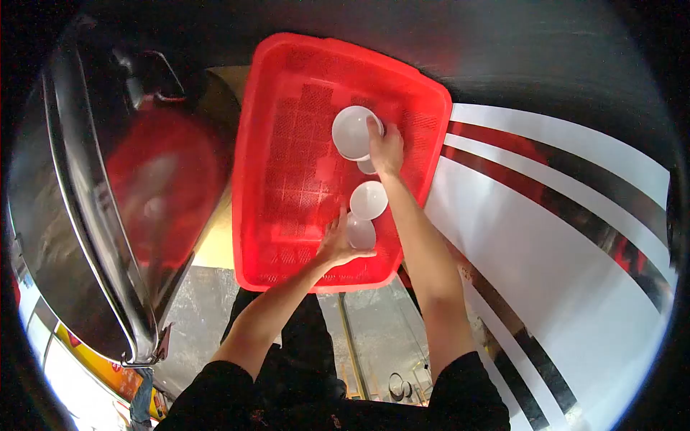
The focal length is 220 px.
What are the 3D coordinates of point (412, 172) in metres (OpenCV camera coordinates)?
(0.158, -0.109, 0.503)

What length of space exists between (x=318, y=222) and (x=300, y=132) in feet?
0.830

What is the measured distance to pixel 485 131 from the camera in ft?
1.110

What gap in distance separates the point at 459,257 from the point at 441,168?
0.692 feet

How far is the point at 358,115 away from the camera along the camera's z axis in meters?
0.477

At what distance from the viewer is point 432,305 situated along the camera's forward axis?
0.298 m

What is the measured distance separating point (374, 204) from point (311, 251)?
8.87 inches

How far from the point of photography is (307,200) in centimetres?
58.8

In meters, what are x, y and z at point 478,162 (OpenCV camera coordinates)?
(0.259, -0.109, 0.365)

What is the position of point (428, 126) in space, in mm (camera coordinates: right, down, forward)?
(191, -213, 452)

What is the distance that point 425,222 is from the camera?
1.164 ft

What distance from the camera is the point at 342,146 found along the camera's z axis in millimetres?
513

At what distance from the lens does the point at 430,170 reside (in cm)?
48.0

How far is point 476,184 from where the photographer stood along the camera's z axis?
36.0cm

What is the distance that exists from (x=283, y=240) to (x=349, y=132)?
339mm

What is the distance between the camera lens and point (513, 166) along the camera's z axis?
0.282 meters
